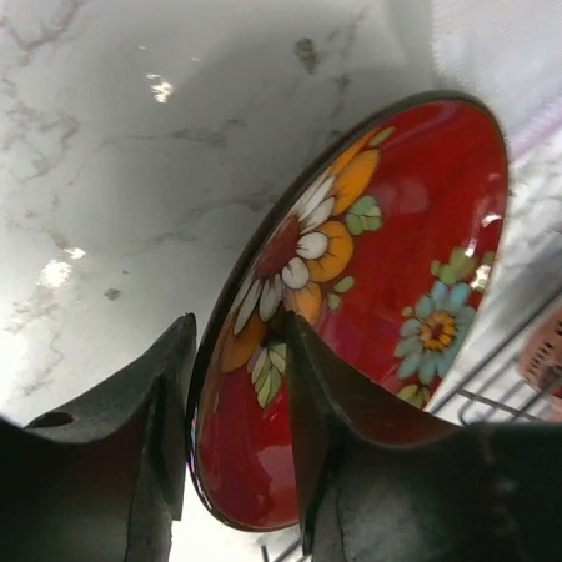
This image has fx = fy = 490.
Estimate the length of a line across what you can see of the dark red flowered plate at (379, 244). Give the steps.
True size ≈ 15.4 cm
Opposite edges: (231, 524), (462, 95)
Size in pixels = √((462 - 231)² + (524 - 95)²) = 487 px
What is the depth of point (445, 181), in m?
0.17
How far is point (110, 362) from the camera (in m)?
0.17
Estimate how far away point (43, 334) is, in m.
0.16
